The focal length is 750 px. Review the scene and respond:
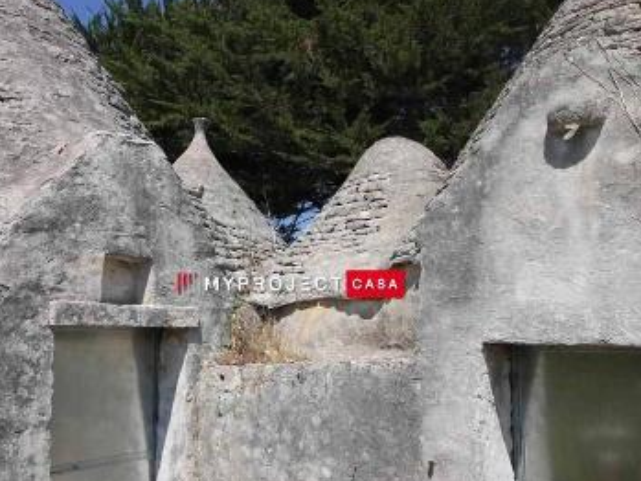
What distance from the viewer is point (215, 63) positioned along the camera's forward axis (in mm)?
14728

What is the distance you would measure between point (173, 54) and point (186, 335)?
12.0 metres

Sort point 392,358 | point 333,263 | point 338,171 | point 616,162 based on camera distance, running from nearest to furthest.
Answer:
1. point 616,162
2. point 392,358
3. point 333,263
4. point 338,171

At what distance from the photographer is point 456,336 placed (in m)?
4.08

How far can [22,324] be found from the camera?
14.7ft

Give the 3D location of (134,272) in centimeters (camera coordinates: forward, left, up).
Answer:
(529, 132, -23)

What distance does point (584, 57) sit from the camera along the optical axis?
153 inches

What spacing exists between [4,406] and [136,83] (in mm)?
12488

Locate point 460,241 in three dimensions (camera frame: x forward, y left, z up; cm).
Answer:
(415, -76, -1)

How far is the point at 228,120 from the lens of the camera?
14641 millimetres

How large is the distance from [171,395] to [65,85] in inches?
105

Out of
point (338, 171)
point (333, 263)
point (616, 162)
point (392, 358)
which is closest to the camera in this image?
point (616, 162)

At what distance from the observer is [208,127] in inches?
588

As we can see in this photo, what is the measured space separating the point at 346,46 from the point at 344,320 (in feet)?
32.2

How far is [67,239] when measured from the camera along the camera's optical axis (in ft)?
15.6

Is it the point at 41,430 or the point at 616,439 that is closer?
the point at 616,439

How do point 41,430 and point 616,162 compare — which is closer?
point 616,162

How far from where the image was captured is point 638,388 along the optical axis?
12.0 feet

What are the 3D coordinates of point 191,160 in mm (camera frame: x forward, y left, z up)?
(8390, 1440, 884)

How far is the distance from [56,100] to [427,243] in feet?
10.8

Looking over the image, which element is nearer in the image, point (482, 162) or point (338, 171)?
point (482, 162)

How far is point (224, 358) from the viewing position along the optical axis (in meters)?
5.49

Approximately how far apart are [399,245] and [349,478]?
1.55 metres
